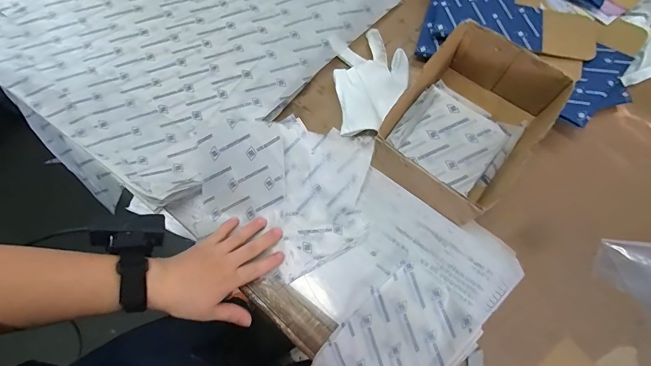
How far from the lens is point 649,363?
1.340ft

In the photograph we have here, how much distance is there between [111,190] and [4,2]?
360 mm

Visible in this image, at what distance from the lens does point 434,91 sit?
0.476m

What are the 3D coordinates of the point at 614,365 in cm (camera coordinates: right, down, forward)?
(33.4, 21.1, 41.0)

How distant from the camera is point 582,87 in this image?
0.494 m

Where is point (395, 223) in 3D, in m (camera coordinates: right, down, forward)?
(0.093, 0.054, 0.472)

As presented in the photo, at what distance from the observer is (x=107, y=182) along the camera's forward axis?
0.501 m

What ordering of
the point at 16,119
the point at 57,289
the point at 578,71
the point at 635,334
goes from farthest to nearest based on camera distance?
1. the point at 16,119
2. the point at 578,71
3. the point at 635,334
4. the point at 57,289

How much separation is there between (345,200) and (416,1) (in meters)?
0.366

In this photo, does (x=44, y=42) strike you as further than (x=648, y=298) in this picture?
Yes

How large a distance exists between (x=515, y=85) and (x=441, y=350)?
354mm

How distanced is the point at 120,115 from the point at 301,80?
10.25 inches

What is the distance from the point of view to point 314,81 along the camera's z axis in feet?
1.796

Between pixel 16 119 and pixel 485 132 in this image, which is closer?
pixel 485 132

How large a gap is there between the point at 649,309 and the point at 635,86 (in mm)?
323

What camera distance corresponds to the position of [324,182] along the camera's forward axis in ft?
1.580

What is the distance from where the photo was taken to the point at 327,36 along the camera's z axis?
1.762 ft

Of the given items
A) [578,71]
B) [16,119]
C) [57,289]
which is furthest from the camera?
[16,119]

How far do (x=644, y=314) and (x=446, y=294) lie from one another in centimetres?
24.0

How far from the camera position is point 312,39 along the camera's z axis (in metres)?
0.532

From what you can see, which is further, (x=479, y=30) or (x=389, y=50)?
(x=389, y=50)

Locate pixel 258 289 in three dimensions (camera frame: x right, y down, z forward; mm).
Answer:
(-84, 134, 447)

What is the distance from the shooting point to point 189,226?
0.473 m
